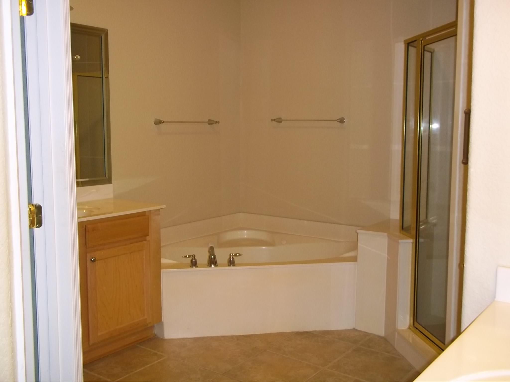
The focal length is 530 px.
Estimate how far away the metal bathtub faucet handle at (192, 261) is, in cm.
353.8
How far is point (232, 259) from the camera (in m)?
3.564
